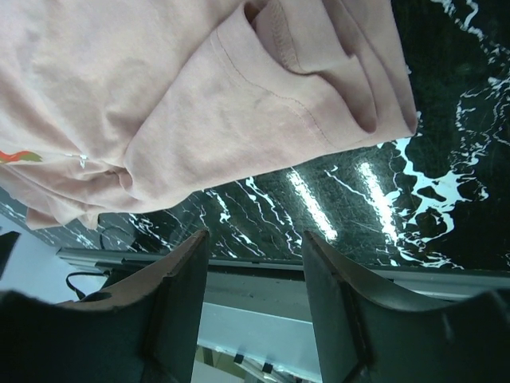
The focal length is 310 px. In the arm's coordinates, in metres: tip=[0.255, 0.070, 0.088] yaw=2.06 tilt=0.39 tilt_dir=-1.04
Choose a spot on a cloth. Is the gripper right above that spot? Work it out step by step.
Cloth: at (139, 104)
Where the gripper would land: (296, 150)
Offset right in the image: about -0.121 m
Offset up in the image: about -0.004 m
Image right, in the arm's axes = (cos(yaw), sin(yaw)) = (cos(2.06), sin(2.06)) = (-0.470, 0.883)
Image up, in the arm's axes = (-sin(yaw), cos(yaw)) = (-0.883, -0.470)
Move = offset right * image right + offset up * image up = -0.121 * (-0.470, 0.883) + (-0.004) * (-0.883, -0.470) = (0.060, -0.105) m
New position = tip + move = (0.255, 0.070) + (0.060, -0.105) = (0.315, -0.035) m
Length of the move = sqrt(0.060^2 + (-0.105)^2) = 0.121 m
Lined up (within 0.02 m)? 0.121 >= 0.02, so no
